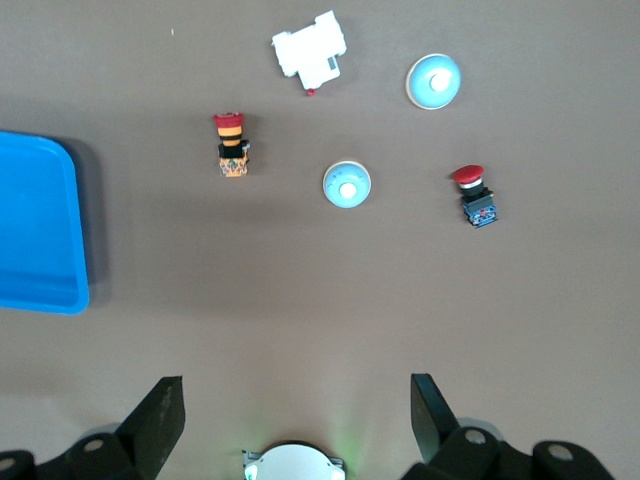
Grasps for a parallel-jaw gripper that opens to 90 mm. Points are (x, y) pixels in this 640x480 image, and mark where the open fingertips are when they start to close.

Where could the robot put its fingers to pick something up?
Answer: [[317, 188], [377, 179]]

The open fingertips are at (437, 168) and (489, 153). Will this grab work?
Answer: No

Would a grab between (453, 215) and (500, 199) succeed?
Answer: Yes

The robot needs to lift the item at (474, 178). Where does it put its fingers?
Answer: [[453, 203], [496, 186]]

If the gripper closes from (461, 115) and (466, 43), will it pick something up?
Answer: No

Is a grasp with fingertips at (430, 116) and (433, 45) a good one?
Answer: Yes

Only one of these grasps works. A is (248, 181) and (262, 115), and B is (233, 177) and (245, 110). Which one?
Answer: B

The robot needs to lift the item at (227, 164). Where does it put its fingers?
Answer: [[214, 145], [258, 143]]

